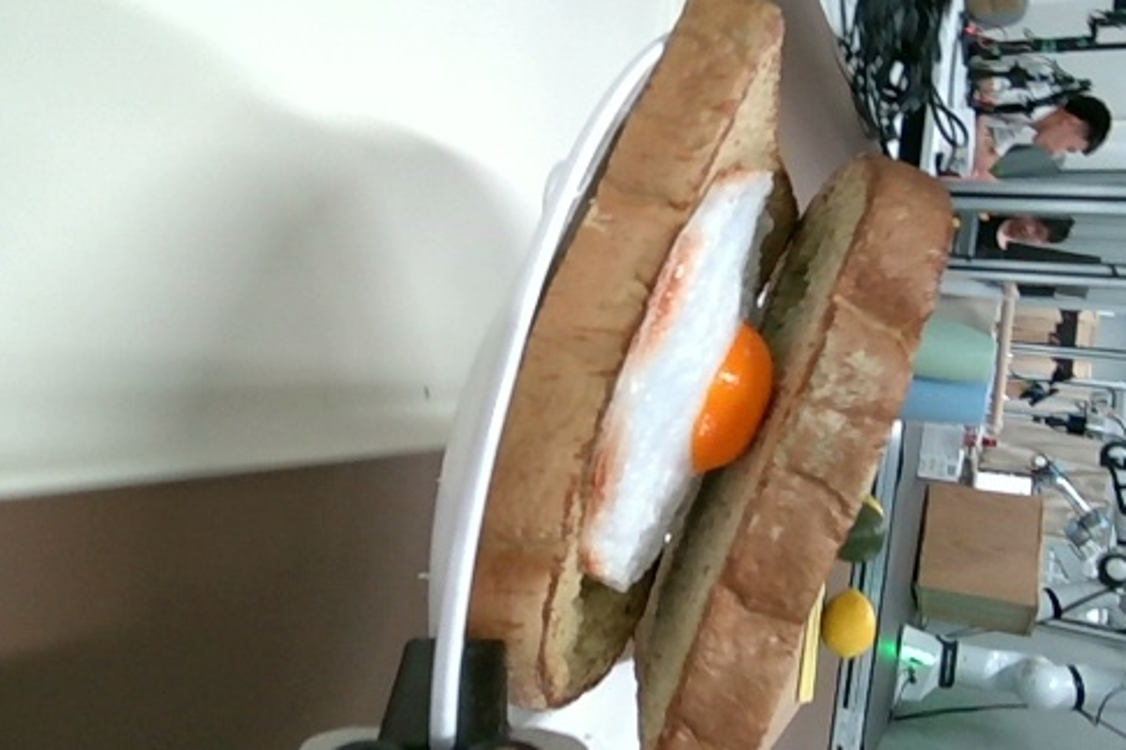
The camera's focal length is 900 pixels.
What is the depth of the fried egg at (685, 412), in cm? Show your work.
Physical span ≈ 8.6 cm
Endpoints: (627, 588), (765, 175)
Span in the image = √((765 − 627)² + (588 − 175)²) = 435 px
Depth = focal length × physical span ÷ span in the image = 900 × 8.6 ÷ 435 = 17.8 cm
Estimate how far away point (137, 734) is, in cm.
20.2
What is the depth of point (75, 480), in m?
0.18
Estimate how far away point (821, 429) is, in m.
0.17
